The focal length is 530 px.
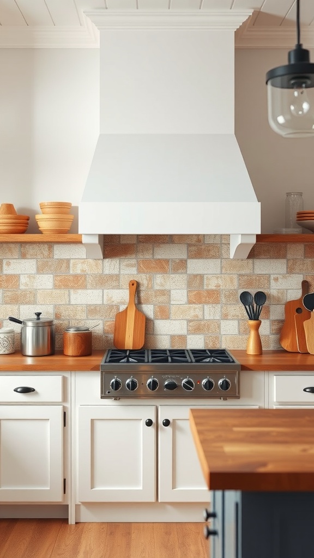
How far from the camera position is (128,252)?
11.4 ft

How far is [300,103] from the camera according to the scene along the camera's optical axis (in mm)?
1521

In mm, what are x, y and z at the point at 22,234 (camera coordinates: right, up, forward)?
(-834, 278, 3246)

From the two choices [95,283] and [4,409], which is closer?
[4,409]

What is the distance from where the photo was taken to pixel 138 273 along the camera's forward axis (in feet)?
11.4

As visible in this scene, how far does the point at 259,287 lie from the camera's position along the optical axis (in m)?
3.48

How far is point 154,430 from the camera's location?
9.64 ft

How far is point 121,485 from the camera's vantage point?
9.68 ft

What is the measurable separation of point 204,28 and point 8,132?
4.62ft

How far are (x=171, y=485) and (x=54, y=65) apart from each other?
107 inches

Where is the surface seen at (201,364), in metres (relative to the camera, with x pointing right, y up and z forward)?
(0.25, -0.47, 2.89)

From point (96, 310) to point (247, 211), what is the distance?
1215 mm

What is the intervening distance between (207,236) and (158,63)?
1109 millimetres

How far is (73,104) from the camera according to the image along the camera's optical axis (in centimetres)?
346

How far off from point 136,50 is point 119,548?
9.22ft

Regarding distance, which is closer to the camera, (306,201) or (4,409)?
(4,409)

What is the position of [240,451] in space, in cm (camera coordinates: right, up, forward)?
(23, -47, 142)

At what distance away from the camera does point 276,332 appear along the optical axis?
3.48 m

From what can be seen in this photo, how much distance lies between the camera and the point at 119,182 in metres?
2.97

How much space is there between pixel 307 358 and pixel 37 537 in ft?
6.01
